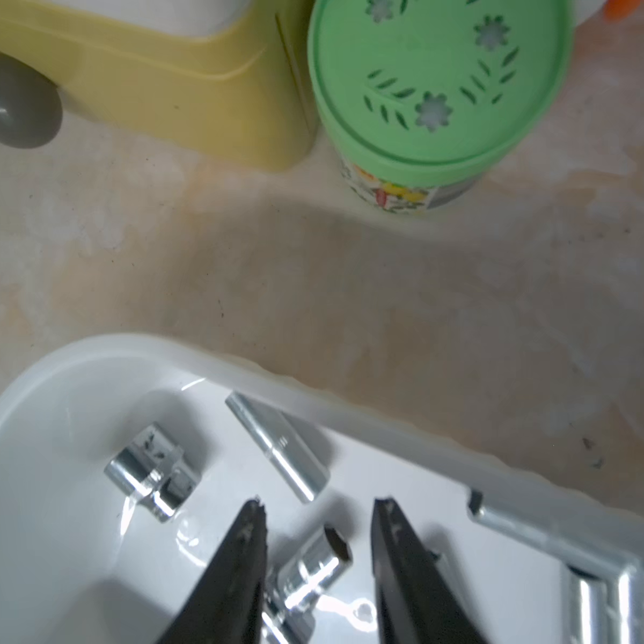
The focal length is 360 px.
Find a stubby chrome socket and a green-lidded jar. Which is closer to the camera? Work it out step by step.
Stubby chrome socket: at (151, 473), depth ≈ 13.9 cm
Green-lidded jar: at (433, 77), depth ≈ 9.3 cm
Compare the depths: 9.3 < 13.9
Closer to the camera: green-lidded jar
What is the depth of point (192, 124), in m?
0.125
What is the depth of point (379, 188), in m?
0.118
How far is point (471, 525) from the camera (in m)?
0.135
